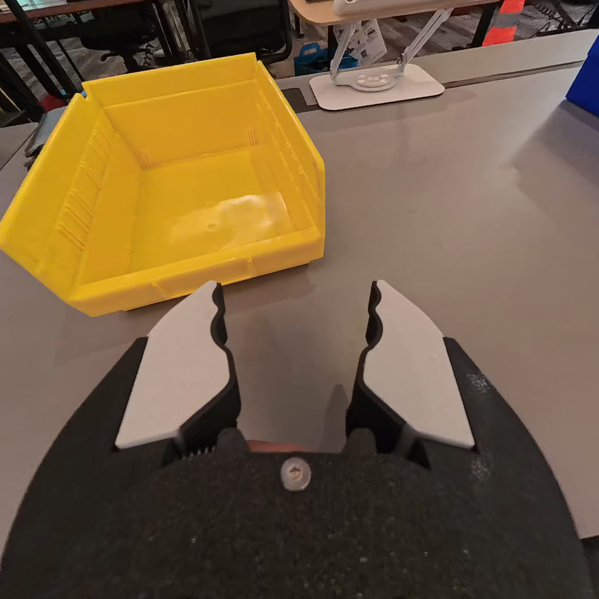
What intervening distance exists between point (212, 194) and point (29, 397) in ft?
0.90

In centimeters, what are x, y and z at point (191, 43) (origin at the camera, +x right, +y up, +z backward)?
(-58.3, 138.1, -135.4)

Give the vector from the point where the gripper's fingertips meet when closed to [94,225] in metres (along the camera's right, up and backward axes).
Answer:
(-0.190, 0.059, -0.092)

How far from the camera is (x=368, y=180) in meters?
0.32

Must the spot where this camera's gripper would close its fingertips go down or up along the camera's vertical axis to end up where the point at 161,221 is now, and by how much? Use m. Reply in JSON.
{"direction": "up", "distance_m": 0.087}

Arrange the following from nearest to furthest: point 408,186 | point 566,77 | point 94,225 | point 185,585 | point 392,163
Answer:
1. point 185,585
2. point 94,225
3. point 408,186
4. point 392,163
5. point 566,77

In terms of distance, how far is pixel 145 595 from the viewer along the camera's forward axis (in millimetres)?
36

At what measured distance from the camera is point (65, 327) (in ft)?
0.78

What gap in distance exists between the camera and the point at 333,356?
0.20 m

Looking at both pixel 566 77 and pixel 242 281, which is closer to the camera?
pixel 242 281

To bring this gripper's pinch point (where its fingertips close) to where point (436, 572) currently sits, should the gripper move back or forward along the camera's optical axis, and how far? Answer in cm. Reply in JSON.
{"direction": "back", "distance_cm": 10.5}

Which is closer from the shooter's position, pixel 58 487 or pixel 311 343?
pixel 58 487

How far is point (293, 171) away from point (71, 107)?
0.24m

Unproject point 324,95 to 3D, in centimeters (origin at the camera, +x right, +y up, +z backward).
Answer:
(4.8, 38.2, -47.0)

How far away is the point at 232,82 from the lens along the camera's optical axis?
331 millimetres

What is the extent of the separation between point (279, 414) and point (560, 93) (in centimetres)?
65.4

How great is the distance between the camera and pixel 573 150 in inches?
12.83

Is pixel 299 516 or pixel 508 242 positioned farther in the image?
pixel 508 242

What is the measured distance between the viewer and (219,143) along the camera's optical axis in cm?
37.9

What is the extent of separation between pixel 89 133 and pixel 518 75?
0.70m

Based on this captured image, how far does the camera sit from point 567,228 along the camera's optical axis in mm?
255

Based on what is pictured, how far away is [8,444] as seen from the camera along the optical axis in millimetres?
185

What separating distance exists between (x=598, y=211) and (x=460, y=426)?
36.3 cm

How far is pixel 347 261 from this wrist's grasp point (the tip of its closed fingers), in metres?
0.12

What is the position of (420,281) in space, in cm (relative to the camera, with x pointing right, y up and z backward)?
(11.3, 1.7, -23.5)

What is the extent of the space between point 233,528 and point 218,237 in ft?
0.92

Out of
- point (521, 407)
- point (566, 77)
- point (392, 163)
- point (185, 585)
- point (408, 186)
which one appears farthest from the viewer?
point (566, 77)
